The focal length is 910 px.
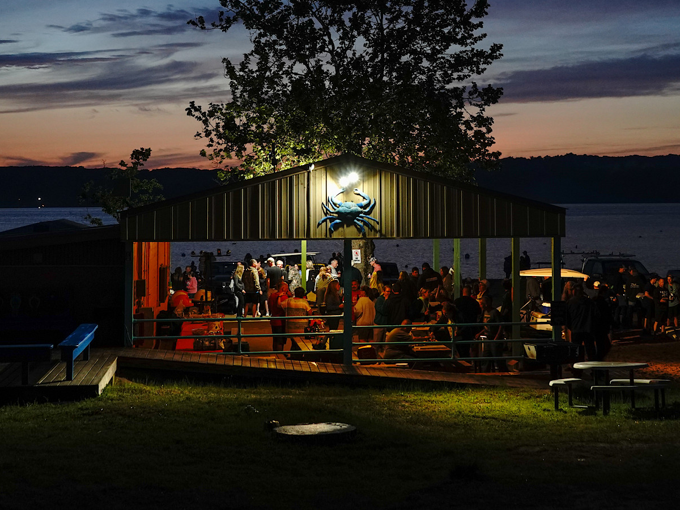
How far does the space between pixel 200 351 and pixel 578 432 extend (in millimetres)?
7956

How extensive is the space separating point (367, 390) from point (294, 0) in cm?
1812

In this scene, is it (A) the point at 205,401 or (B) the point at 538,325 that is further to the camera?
(B) the point at 538,325

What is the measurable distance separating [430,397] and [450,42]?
1817 cm

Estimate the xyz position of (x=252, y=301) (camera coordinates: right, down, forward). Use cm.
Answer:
(-210, 111, 2196)

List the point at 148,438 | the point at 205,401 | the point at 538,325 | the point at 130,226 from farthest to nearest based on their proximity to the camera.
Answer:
the point at 538,325 > the point at 130,226 > the point at 205,401 > the point at 148,438

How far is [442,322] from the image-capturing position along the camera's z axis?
16.6 meters

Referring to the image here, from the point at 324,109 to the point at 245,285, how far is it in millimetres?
7546

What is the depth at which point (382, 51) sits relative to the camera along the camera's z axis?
29.1 meters

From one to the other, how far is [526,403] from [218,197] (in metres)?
6.16

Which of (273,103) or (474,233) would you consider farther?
(273,103)

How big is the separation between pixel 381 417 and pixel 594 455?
3026 mm

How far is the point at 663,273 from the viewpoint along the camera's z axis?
73078 millimetres

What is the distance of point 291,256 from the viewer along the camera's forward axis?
123 ft

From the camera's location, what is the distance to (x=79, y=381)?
12.5 metres

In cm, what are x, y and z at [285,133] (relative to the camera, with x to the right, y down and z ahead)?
(-162, -366, 2747)

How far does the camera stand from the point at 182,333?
18.3 meters

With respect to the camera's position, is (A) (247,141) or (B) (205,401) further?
(A) (247,141)

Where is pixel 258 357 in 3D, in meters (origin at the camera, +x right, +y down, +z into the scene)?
(-1.42, 1.78, 15.86)

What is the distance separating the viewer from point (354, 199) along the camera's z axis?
15.7 m

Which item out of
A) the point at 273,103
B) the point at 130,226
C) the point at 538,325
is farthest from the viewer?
the point at 273,103

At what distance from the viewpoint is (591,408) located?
41.7ft

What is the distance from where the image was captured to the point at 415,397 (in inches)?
535
